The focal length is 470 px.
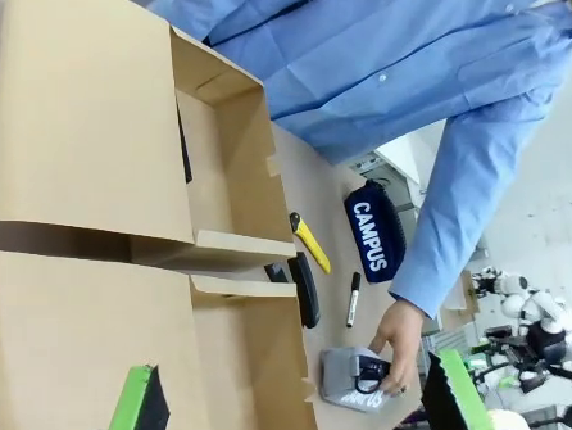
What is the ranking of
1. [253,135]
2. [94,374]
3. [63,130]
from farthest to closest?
[253,135], [63,130], [94,374]

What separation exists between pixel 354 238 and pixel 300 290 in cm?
34.6

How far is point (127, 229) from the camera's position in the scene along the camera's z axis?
0.331 metres

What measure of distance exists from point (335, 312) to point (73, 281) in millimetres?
593

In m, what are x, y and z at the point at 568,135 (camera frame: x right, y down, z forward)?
(2.108, -0.628, 3.006)

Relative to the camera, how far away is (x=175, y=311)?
0.345 metres

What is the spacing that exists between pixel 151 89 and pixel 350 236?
0.639m

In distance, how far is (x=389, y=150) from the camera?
4.882 ft

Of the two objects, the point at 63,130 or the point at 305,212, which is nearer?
the point at 63,130

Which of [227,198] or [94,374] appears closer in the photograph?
[94,374]

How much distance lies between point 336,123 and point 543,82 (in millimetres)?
375

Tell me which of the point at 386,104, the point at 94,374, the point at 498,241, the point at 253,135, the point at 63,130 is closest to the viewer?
the point at 94,374

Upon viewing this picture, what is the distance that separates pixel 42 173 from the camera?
0.276 metres

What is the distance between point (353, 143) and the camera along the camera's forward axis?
2.966ft

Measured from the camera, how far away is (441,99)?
0.734 m

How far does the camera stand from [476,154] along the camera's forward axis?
728 mm

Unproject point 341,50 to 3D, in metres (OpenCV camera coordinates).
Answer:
(0.085, -0.249, 0.674)

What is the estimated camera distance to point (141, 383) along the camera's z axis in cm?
12.0

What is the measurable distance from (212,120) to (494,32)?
17.60 inches

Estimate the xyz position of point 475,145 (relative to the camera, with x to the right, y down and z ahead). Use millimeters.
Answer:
(316, -119, 731)

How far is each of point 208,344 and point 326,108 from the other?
45.9 cm

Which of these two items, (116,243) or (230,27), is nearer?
(116,243)

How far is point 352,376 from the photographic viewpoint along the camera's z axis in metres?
0.659
